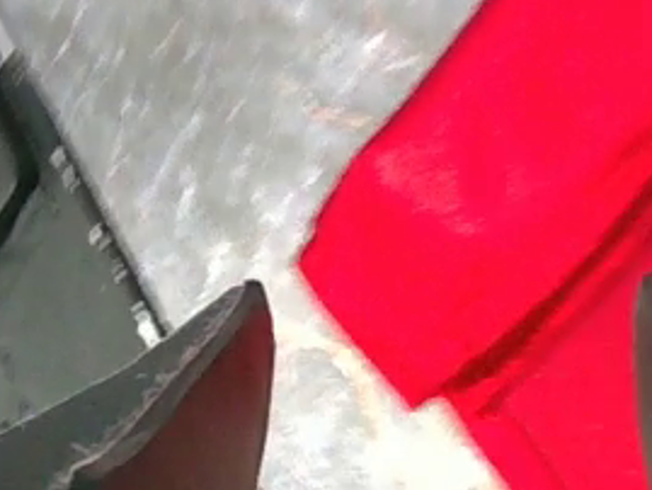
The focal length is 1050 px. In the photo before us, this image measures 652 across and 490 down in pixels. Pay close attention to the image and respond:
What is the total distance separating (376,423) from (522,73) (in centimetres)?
9.7

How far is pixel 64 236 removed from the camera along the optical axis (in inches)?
14.21

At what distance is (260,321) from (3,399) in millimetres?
258

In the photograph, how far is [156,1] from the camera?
0.339 meters

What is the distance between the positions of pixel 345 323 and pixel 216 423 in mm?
146

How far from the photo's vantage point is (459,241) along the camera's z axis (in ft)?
0.792

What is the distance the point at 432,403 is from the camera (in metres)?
0.255

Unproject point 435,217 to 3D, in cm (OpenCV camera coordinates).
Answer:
(2.6, -0.7, 24.5)

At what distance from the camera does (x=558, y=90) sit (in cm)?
22.5

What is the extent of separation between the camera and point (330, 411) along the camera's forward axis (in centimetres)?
28.0

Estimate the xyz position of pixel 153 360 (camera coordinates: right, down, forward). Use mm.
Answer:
(-18, 12, 117)

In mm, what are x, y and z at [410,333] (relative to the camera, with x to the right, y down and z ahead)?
(21, 21, 250)

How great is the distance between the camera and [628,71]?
0.215 m

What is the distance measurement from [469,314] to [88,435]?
0.508 feet

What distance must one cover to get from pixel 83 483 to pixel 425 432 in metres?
0.182

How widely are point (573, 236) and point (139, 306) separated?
0.515 feet

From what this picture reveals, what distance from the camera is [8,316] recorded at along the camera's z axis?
37.5 cm

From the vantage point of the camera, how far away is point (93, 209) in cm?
35.4
